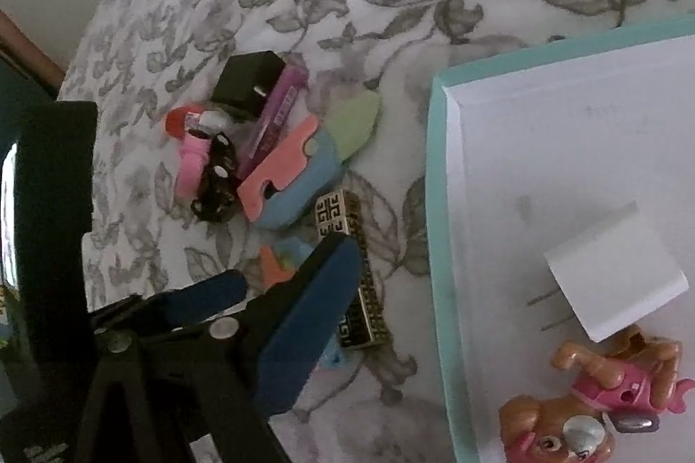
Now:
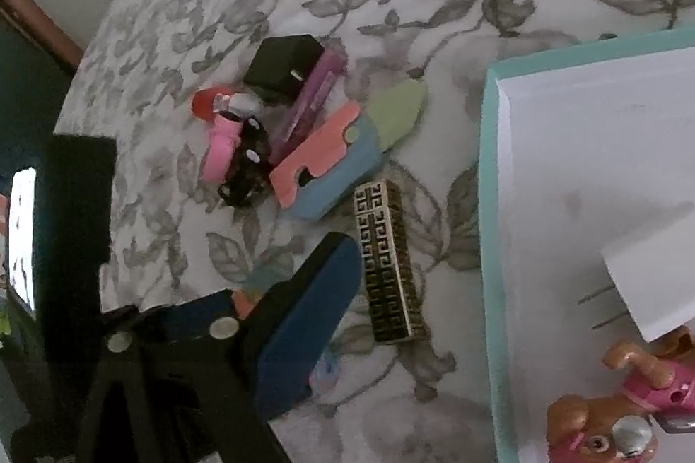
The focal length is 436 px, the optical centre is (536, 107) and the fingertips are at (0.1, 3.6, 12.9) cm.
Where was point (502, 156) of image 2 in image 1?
[451, 163]
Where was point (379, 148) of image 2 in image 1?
[337, 160]
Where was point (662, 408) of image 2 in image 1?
[614, 408]
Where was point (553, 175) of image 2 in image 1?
[507, 180]
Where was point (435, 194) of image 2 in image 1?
[392, 203]
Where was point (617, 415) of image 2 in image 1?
[567, 415]
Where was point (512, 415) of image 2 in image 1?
[469, 417]
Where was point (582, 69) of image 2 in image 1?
[532, 73]
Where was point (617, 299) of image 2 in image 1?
[563, 301]
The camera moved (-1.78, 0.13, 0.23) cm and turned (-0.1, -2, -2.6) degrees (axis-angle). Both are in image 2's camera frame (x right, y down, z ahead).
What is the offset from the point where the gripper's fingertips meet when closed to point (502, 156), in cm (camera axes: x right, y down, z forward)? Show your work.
Same point in image 1: (451, 163)
Lens distortion: small
Corrected for the turn = (451, 163) rotated by (0.1, 2, 2.6) degrees = (464, 158)
Disparity in x = 464 − 502 = -38 px
Pixels from centre = 464 − 536 = -72 px
Depth = (focal length × move right − pixels from centre × move ahead) / disparity = (436 × (-1.78) − (-72) × 0.23) / (-38) = (-776.08 − (-16.56)) / (-38) = -759.52 / (-38) = 20.0 cm
Right of the camera = (x − centre x) × depth / focal length = (502 − 536) × 20.0 / 436 = -1.6 cm
Down from the camera = (y − centre y) × depth / focal length = (156 − 107) × 20.0 / 436 = 2.2 cm
From the fingertips = (right, down, depth) − fingertips = (-1.6, 2.2, 20.0) − (0.1, 3.6, 12.9) = (-1.7, -1.4, 7.1) cm
Is that point where the fingertips would close? no
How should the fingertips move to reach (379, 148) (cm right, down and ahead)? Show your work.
Same point in image 1: (337, 160)
Lens distortion: too large to triangulate
Estimated depth ≈ 21.4 cm
Right of the camera ≈ -8.1 cm
Down from the camera ≈ 2.1 cm
From the fingertips = (right, down, depth) − fingertips = (-8.1, 2.1, 21.4) − (0.1, 3.6, 12.9) = (-8.2, -1.5, 8.5) cm
Is that point where the fingertips would close? no
